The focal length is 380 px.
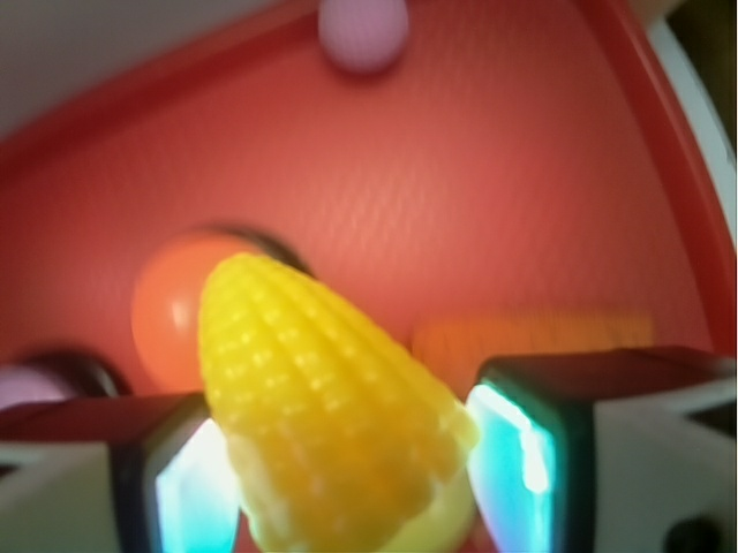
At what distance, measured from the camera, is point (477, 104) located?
0.597 ft

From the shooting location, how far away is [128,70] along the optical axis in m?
0.185

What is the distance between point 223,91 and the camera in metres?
0.189

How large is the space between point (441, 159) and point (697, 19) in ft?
0.566

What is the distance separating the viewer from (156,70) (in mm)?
184

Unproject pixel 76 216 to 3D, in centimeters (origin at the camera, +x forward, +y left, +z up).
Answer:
(19.5, 14.6, 3.5)

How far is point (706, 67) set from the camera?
178mm

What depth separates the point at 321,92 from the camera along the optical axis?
0.610ft

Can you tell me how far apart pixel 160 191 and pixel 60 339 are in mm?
98

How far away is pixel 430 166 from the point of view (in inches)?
7.21

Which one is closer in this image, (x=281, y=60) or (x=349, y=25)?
(x=349, y=25)

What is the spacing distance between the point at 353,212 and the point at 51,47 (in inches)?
6.45

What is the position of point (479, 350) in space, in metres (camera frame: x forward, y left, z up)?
(0.157, -0.053, -0.029)

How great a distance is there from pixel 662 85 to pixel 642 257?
84 millimetres

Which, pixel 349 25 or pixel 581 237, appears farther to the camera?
pixel 581 237

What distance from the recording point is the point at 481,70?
182mm

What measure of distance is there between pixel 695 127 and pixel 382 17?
17.2cm

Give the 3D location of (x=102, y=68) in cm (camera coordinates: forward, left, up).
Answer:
(18.3, 12.8, 11.0)

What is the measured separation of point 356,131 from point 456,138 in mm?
48

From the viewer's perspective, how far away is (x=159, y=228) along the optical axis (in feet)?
0.628

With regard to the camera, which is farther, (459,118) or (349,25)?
(459,118)
